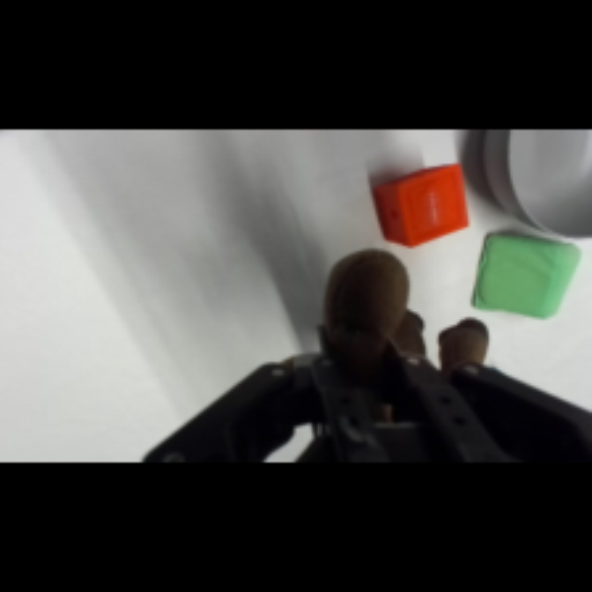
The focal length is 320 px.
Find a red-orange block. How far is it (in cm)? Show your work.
Location: (413, 210)
Endpoints: (414, 176), (435, 239)
Apparent span = √((435 - 414)² + (239 - 176)²) = 66 px
Actual span ≈ 5.6 cm
Depth = focal length × actual span / apparent span = 320 × 5.6 / 66 = 27.2 cm
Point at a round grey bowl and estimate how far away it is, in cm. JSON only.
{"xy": [543, 178], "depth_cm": 31.9}
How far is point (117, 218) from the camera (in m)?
0.284
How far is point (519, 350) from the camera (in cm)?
38.3
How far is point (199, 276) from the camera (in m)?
0.308
